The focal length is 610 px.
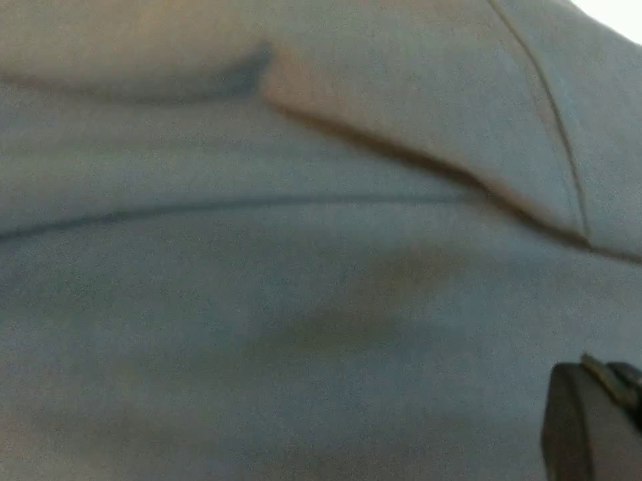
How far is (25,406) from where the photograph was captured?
0.207 metres

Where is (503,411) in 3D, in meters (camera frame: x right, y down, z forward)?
(0.059, 0.055, 0.192)

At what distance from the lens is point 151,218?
20.3cm

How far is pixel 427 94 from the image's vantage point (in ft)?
0.622

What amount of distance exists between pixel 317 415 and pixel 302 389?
1.0cm

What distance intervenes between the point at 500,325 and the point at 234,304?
8.7 centimetres

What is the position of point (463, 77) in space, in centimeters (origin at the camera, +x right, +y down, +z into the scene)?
(4.5, -5.2, 19.0)

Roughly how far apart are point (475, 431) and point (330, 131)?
0.109 metres

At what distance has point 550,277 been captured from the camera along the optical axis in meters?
0.190

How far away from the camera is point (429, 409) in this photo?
19.6 cm

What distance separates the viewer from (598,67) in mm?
188

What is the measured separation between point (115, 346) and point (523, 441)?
0.136 metres

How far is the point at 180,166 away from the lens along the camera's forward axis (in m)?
0.198

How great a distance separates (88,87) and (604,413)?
0.179 m

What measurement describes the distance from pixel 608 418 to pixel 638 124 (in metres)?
0.129

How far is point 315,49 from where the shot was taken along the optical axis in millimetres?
190

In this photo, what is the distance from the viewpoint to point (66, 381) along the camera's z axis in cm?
20.5

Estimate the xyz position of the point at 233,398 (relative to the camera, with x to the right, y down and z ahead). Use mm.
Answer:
(-28, 52, 202)
